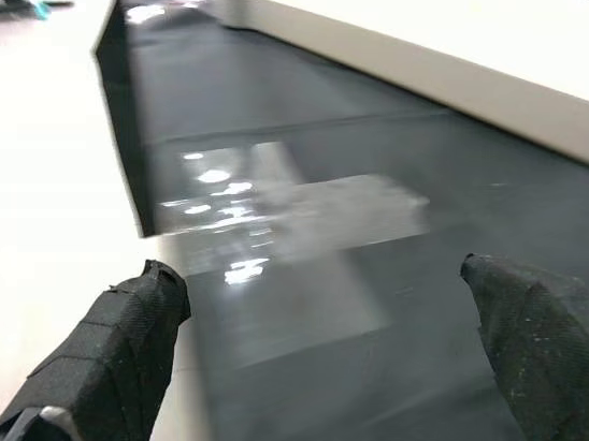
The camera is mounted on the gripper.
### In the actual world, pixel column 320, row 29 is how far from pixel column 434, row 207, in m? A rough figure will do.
0.28

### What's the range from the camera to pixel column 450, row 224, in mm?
225

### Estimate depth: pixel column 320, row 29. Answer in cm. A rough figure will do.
44

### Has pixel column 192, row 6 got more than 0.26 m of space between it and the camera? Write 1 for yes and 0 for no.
1

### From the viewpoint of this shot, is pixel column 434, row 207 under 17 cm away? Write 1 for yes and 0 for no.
0

